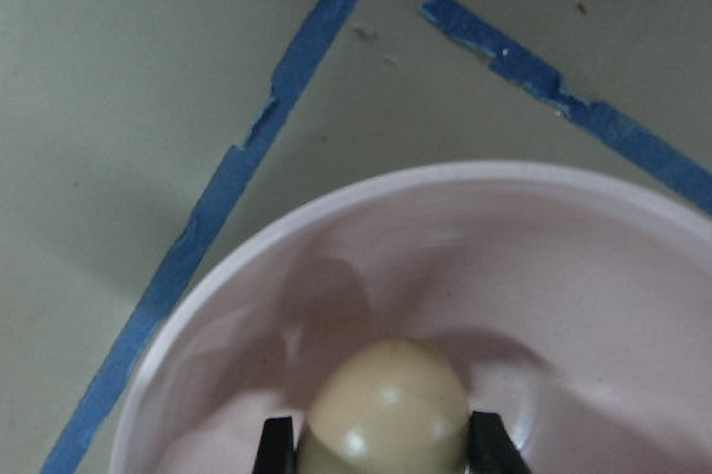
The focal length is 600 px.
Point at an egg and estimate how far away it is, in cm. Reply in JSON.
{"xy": [384, 438], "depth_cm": 14.6}
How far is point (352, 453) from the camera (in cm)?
14.7
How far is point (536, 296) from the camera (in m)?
0.168
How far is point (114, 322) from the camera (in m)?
0.188
